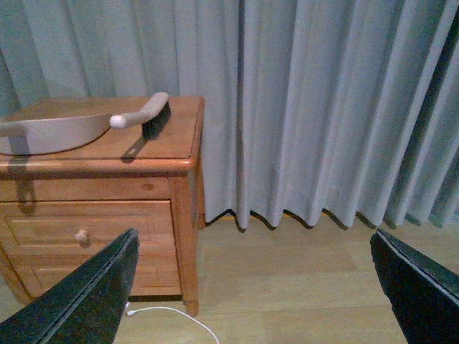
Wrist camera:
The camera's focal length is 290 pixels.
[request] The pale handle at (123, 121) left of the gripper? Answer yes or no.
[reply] yes
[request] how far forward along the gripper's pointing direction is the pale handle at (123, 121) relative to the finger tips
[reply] 35.3 cm along the approach axis.
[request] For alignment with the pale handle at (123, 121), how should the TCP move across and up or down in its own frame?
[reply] You'd move 17.5 cm to the left and 8.1 cm down.
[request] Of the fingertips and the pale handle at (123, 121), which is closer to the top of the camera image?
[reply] The pale handle at (123, 121) is closer to the top edge than the fingertips.
